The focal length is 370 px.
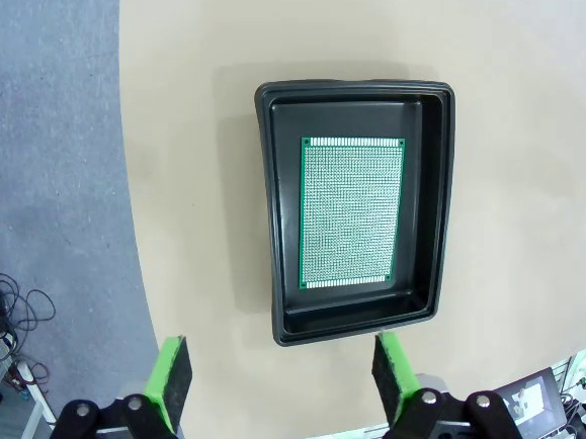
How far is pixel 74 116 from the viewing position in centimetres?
95.0

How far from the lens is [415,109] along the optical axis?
25.6cm

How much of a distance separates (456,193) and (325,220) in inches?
4.68

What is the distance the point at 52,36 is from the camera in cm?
84.6

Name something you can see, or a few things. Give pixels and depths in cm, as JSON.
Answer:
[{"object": "board", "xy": [351, 212], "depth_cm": 27.5}]

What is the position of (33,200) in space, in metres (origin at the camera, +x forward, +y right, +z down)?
(1.008, -0.867, -0.071)

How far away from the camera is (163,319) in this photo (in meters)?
0.28

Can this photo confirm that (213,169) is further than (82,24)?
No

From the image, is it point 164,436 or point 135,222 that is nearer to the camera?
point 164,436

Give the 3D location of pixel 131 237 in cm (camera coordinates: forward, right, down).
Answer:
(111.4, -52.9, 5.5)

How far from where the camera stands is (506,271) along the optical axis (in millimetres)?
333

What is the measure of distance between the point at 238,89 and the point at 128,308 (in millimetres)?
1182

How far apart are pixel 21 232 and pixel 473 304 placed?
1.33 m

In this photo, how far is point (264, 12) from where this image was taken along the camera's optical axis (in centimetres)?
21.9

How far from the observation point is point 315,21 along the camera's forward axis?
8.91 inches

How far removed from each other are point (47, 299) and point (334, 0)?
138.9 cm

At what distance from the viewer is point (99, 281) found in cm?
114.3

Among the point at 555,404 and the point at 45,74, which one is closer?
the point at 555,404
